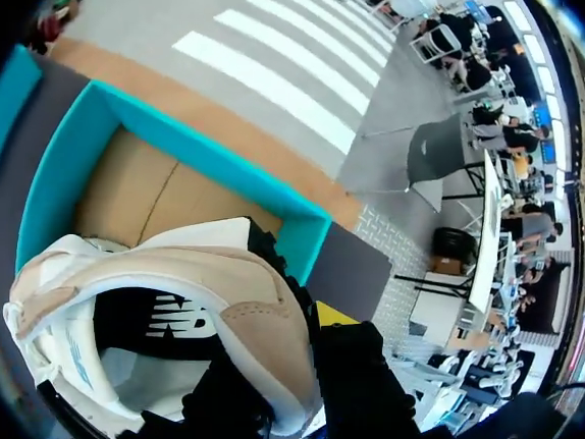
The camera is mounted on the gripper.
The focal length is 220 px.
Measured from the camera, the surface at column 344, row 89 is 1.5 m away.
Between the surface at column 468, row 187 and the surface at column 367, row 172, the nearer to the camera turns out to be the surface at column 367, row 172.
From the viewpoint of this photo, the surface at column 467, row 256 is 1.5 m away.
The z-distance from the camera to the surface at column 431, row 62 is 2.3 m.
The camera sees the surface at column 382, row 195 at a depth of 1.6 m.
The estimated depth of the surface at column 253, row 55 from the camera is 1.1 m.
The Euclidean distance from the surface at column 382, row 195 to the surface at column 468, row 187 measures 2.1 m.
The distance of the surface at column 367, row 172 from the surface at column 431, row 62 is about 3.1 m.
